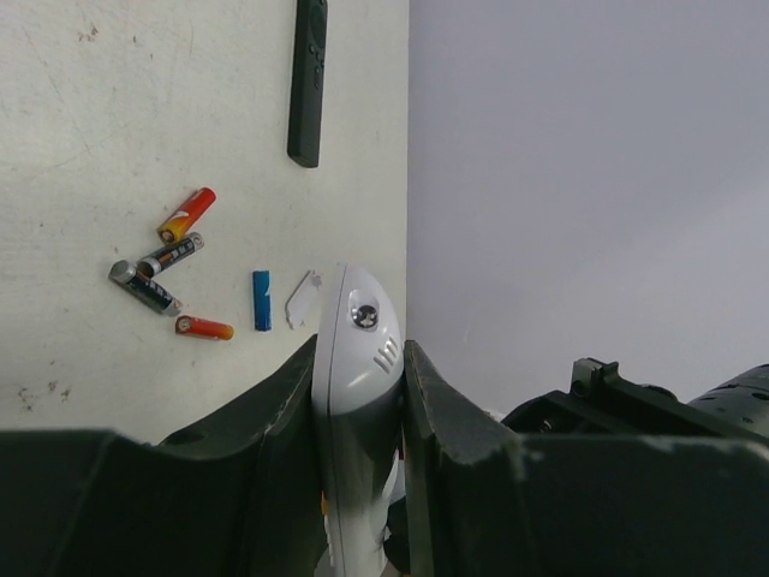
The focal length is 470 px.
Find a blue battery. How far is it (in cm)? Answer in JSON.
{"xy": [262, 309], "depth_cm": 33.5}
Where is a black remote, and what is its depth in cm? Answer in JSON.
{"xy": [314, 27], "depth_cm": 38.5}
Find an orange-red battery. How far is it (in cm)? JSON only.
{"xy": [196, 204], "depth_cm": 25.6}
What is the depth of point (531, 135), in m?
0.768
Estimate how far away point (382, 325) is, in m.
0.108
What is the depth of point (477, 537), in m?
0.045
